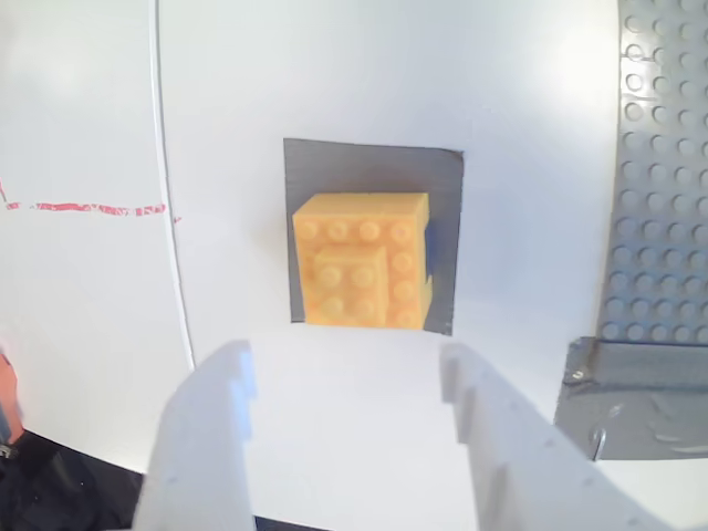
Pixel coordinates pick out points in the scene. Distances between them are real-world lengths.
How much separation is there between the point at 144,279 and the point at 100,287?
0.024 meters

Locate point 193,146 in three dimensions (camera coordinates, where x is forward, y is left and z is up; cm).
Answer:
(17.5, 6.0, 2.9)

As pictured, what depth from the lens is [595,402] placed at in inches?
7.05

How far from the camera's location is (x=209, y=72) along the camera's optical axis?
166mm

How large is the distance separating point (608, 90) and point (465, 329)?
8.2 centimetres

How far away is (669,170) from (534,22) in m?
0.055

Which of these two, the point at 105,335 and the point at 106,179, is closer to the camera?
the point at 106,179

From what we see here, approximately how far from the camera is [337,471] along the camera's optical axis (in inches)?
8.28

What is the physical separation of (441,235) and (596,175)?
0.154 ft

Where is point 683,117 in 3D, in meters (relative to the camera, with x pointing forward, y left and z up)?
(0.142, -0.080, 0.034)

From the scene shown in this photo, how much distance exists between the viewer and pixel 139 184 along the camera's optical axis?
183 millimetres

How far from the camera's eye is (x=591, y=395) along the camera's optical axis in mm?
179

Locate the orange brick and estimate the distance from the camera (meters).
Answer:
[364,260], 0.146 meters

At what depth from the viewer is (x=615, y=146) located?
152mm

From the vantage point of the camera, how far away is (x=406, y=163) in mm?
165

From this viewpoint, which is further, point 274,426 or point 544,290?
point 274,426

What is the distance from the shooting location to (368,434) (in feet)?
0.659

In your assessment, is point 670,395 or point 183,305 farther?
point 183,305
